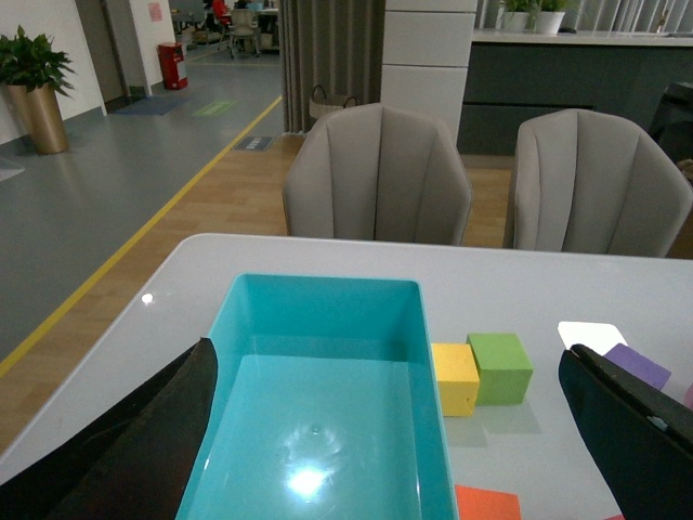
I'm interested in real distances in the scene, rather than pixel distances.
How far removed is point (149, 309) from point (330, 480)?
16.17 inches

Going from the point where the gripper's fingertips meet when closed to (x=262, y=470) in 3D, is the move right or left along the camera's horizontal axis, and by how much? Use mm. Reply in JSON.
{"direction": "left", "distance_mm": 96}

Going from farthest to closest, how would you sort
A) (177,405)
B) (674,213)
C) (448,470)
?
(674,213) → (448,470) → (177,405)

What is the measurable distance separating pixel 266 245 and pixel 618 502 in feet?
2.788

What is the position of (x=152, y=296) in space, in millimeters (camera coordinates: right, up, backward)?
(-321, -49, -712)

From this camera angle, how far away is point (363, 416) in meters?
0.507

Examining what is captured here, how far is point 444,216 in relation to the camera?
964 mm

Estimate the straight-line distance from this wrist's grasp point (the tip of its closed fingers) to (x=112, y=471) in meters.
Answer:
0.059

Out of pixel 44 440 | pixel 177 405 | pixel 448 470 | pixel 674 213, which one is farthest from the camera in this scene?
pixel 674 213

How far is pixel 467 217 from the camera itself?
96.0 cm

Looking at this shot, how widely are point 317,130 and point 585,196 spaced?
2.037 feet

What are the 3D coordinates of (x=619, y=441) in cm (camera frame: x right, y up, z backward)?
(5.2, -3.3, -8.1)

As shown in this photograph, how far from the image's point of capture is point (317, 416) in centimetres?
50.7

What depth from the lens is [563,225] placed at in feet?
3.219

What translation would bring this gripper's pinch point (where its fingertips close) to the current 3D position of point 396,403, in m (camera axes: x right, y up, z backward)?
(0.052, -0.145, -0.421)

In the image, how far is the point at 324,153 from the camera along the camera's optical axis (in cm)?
96.0

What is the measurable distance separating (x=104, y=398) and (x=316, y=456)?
278 mm

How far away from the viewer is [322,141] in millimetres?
955

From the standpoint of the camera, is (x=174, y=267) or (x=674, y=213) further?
(x=674, y=213)

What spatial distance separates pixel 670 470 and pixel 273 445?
45.4 cm

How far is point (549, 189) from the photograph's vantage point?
962mm

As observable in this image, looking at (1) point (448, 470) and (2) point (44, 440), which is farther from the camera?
(2) point (44, 440)

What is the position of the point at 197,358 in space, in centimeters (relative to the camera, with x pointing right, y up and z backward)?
(-3.1, -1.9, -9.1)

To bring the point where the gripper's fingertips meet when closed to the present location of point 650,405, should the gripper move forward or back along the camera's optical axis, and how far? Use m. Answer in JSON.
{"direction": "back", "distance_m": 0.026}

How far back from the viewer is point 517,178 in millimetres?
959

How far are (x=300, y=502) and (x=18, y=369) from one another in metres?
1.570

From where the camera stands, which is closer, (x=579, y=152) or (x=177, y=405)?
(x=177, y=405)
